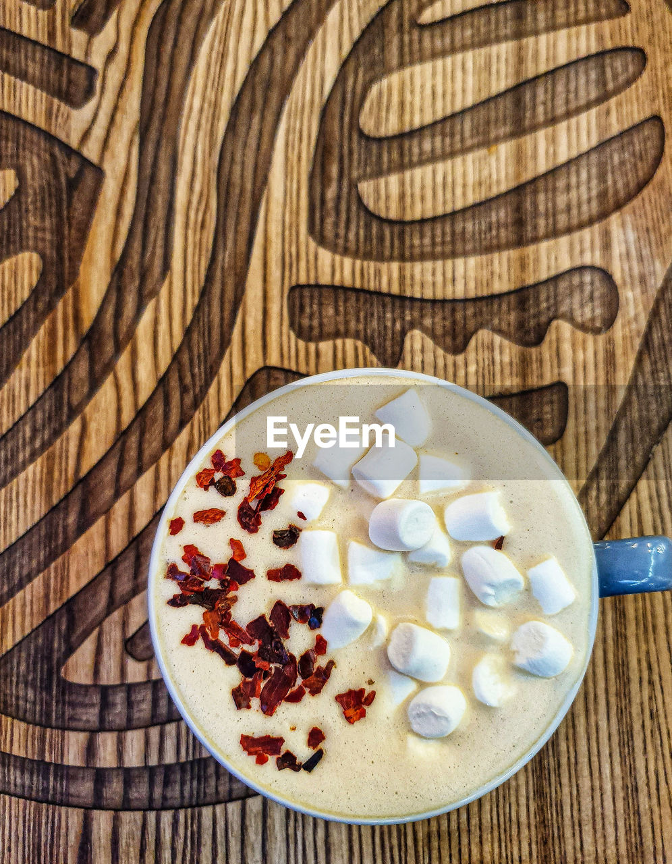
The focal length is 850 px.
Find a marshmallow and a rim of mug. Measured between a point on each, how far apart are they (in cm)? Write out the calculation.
Marshmallow: pixel (401, 524), depth ≈ 18.4 cm
Rim of mug: pixel (157, 553), depth ≈ 19.6 cm
Difference in the image plane ≈ 5.6 cm
Depth difference = 19.6 − 18.4 = 1.2 cm
Straight-line distance = √(difference in the image plane² + depth difference²) = √(5.6² + 1.2²) = 5.7 cm
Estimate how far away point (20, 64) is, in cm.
25.0
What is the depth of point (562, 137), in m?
0.245
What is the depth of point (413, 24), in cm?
24.7
